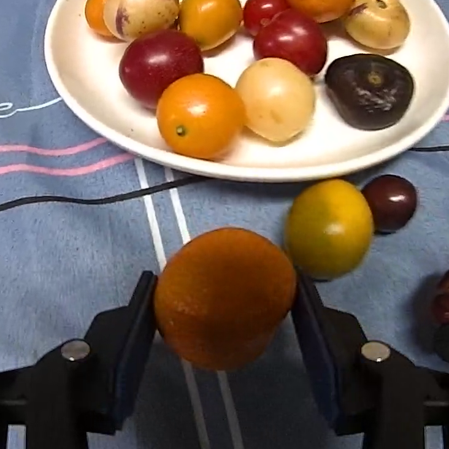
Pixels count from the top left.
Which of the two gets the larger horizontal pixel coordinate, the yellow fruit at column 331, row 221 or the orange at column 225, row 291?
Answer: the yellow fruit
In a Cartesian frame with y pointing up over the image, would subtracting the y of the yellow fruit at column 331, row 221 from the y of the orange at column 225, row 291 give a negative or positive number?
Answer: negative
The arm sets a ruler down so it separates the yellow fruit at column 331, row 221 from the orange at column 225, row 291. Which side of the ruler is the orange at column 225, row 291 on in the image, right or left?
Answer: left
